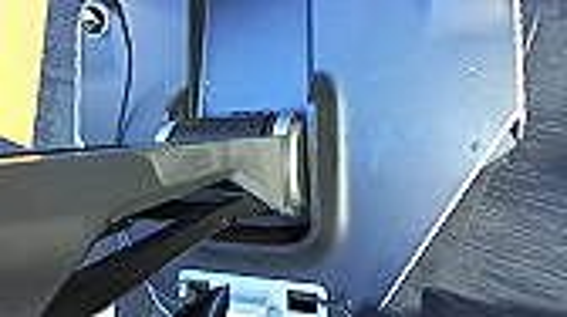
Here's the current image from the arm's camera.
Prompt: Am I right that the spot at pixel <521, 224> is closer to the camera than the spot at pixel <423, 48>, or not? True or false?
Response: False.

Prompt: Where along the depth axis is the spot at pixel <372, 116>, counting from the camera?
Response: Approximately 37.6 cm.

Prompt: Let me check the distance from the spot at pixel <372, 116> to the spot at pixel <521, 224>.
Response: Approximately 41.4 cm.

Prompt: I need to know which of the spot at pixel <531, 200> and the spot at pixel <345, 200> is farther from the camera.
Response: The spot at pixel <531, 200>.

